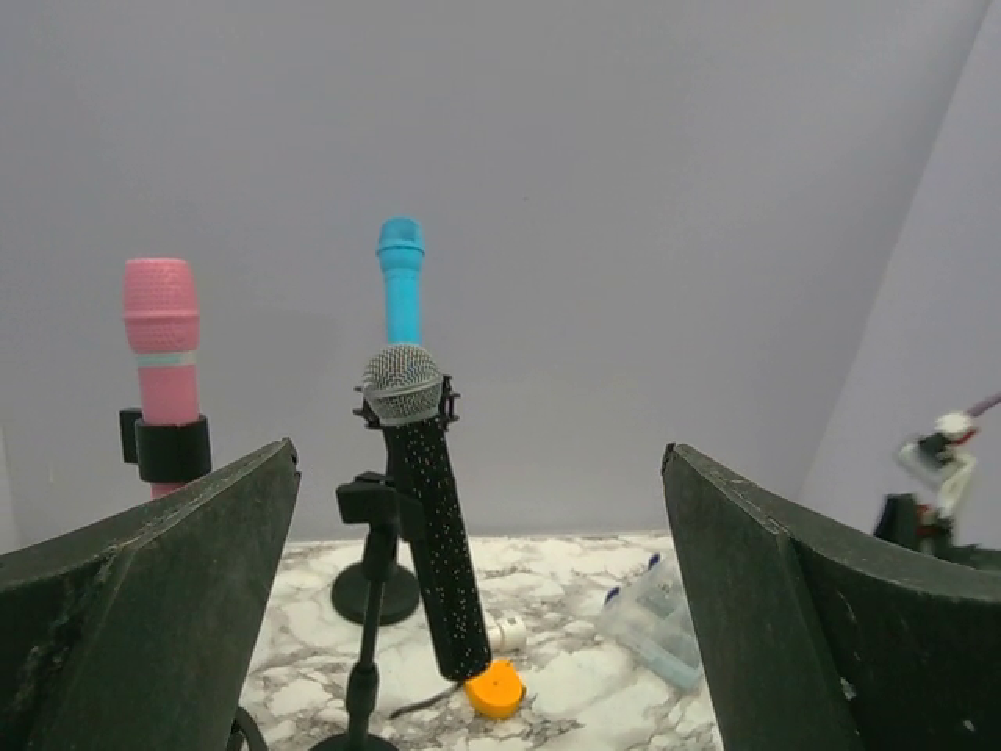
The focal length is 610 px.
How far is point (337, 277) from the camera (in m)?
0.73
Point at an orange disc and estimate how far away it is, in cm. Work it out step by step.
Pixel: (495, 692)
Opposite edges: (474, 708), (518, 677)
Span in the image = √((518 - 474)² + (708 - 677)²) = 54 px
True span ≈ 5.5 cm
Depth = focal length · true span / span in the image = 610 · 5.5 / 54 = 62.1 cm
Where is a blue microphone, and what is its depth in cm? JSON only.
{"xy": [401, 238], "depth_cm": 61.3}
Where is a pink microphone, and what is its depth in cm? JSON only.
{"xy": [168, 449], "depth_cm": 39.7}
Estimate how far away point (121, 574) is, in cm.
8.2
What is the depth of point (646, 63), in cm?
74.2
